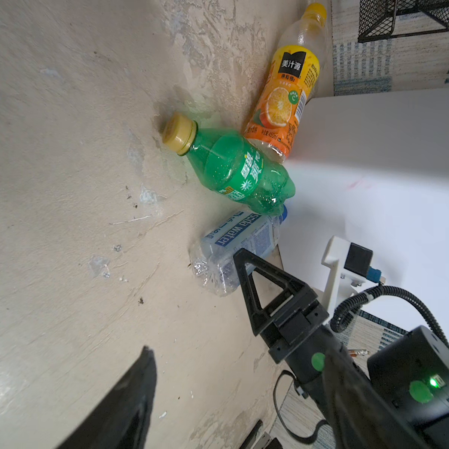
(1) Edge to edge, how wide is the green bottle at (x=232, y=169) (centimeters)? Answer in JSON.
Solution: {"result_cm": 5.7}
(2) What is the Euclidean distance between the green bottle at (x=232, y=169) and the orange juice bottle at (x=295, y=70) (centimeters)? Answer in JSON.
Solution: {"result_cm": 15.5}
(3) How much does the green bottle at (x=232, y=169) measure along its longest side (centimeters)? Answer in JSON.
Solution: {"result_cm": 15.0}
